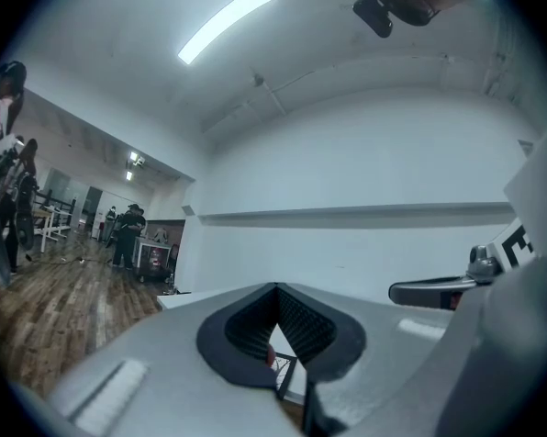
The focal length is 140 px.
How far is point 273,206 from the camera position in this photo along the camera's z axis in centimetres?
136.4

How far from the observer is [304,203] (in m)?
1.197

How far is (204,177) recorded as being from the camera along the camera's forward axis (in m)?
2.287

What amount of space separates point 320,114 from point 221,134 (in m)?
1.762

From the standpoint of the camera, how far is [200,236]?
2157 mm

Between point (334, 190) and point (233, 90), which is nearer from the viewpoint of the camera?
point (334, 190)

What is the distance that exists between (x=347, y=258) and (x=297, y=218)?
576mm

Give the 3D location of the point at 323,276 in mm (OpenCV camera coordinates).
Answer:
(416, 489, 1075)

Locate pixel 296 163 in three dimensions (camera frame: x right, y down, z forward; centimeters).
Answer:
(23.9, -55.8, 134.3)

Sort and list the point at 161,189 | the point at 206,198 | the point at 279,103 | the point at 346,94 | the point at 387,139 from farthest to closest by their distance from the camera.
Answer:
1. the point at 161,189
2. the point at 206,198
3. the point at 279,103
4. the point at 346,94
5. the point at 387,139

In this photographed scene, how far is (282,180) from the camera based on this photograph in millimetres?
1391

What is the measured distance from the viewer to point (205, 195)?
7.108ft

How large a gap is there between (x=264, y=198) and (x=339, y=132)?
3.366 feet

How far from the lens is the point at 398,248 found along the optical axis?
82.2 cm

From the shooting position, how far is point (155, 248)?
2338 mm

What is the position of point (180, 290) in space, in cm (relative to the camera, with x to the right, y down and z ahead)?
(-150.3, 117.6, 186.3)

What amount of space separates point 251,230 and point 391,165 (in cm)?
151.1

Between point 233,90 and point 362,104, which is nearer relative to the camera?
point 362,104

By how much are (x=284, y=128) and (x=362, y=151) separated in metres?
1.053

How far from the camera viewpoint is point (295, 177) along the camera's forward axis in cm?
131.4

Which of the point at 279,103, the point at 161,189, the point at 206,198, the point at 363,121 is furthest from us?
the point at 161,189

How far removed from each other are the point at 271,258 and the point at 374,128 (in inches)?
63.72

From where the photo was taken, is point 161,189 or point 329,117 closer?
point 329,117
